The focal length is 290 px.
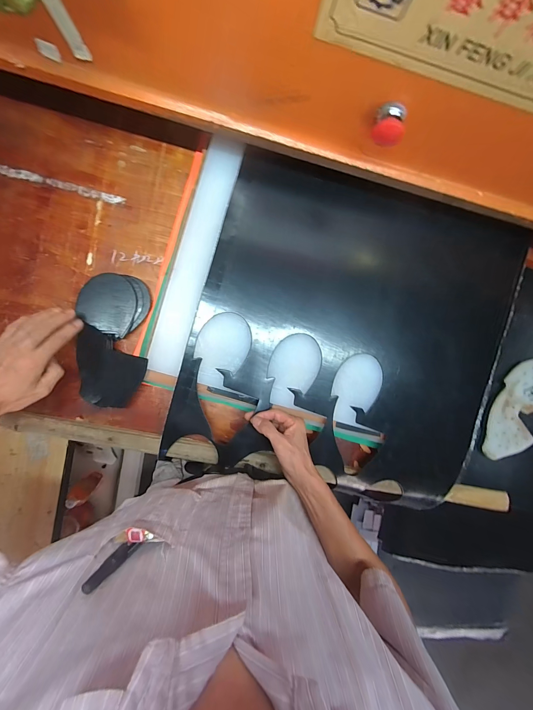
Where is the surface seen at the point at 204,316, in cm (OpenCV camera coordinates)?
(-10.6, -6.6, 50.0)

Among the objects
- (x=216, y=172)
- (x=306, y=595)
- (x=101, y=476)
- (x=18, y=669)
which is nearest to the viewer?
(x=18, y=669)

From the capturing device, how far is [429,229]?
526 millimetres

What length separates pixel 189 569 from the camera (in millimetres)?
256

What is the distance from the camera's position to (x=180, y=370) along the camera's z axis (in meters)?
0.498

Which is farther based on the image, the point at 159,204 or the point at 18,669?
the point at 159,204

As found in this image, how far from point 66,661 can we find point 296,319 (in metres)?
0.458

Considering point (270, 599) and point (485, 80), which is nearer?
point (270, 599)

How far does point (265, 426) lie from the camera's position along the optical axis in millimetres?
461

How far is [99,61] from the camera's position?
1.213 feet

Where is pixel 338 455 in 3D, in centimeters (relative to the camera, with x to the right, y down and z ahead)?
(13.1, 18.4, 53.0)

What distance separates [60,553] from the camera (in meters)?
0.283

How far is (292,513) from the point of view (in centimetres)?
45.9

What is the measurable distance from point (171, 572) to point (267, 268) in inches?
17.19

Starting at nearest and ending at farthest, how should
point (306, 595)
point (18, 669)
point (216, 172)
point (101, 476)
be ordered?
point (18, 669) < point (306, 595) < point (216, 172) < point (101, 476)

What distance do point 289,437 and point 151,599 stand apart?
273 millimetres

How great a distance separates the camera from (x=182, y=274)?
1.609 feet

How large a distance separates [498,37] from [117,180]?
0.538 metres

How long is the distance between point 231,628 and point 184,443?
1.147 ft

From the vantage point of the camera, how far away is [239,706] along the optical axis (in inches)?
6.67

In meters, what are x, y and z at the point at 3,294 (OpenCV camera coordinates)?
(-0.452, -0.105, 0.500)

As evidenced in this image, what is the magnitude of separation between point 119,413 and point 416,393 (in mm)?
550

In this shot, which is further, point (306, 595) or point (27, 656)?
point (306, 595)
